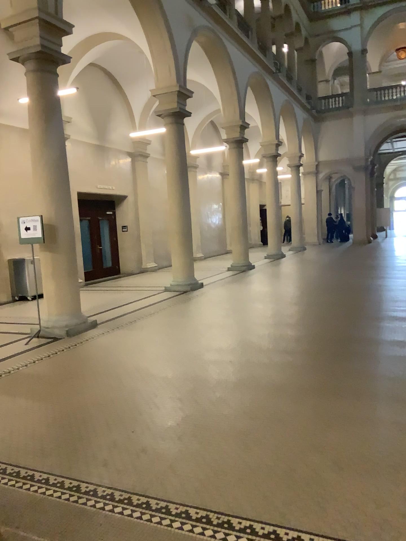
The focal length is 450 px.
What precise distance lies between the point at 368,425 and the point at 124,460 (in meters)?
1.76

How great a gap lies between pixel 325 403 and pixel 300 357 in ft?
3.90

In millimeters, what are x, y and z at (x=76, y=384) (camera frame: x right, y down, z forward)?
(-1254, 1196, 4469)

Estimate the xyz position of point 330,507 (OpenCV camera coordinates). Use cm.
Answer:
(68, 129, 239)

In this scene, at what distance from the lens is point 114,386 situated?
435cm

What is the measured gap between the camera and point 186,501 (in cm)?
251

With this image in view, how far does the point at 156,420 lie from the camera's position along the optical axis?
356 centimetres

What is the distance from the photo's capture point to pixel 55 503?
2.57 meters

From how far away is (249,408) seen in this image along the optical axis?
3.69 meters

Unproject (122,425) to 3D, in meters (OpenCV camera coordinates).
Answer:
(-0.62, 1.26, 3.52)

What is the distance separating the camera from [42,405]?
157 inches

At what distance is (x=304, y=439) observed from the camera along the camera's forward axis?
312 cm

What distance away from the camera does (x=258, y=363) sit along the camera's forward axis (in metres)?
4.77

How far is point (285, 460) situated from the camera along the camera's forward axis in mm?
2865
